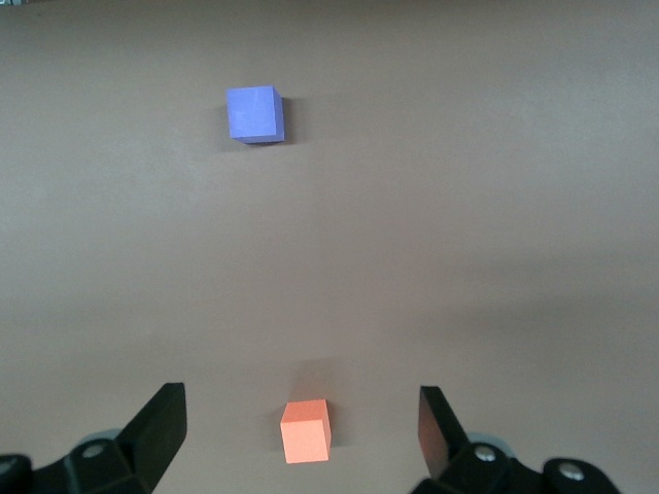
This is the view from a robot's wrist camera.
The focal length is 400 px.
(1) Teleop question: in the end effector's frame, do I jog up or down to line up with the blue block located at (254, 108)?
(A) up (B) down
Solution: (A) up
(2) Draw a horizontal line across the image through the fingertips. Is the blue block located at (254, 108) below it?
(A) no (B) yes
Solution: (A) no
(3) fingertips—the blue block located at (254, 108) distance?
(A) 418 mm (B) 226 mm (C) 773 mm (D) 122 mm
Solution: (A) 418 mm
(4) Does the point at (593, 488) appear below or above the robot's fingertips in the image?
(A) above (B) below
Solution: (B) below
